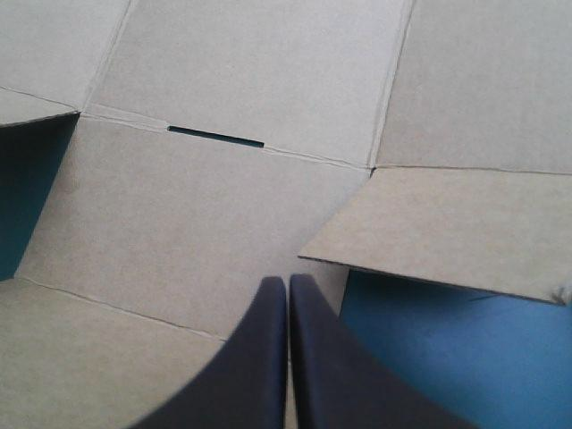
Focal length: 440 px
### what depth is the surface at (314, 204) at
Roughly 21.8 cm from the viewpoint.

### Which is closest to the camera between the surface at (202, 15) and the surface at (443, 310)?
Looks like the surface at (443, 310).

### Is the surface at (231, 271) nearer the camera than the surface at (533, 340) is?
No.

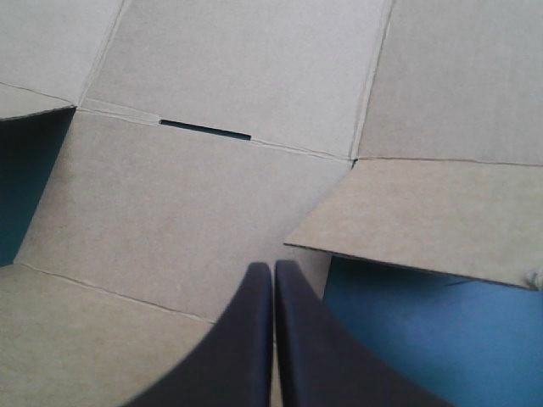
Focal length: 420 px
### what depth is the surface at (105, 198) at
Roughly 23.6 cm from the viewpoint.

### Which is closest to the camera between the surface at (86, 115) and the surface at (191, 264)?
Looks like the surface at (191, 264).

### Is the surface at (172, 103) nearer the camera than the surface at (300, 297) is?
No.

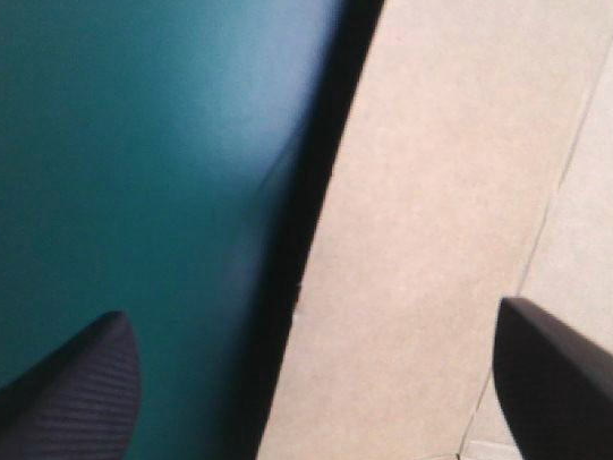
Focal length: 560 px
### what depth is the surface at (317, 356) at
Roughly 19.4 cm from the viewpoint.

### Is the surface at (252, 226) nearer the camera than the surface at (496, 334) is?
No.

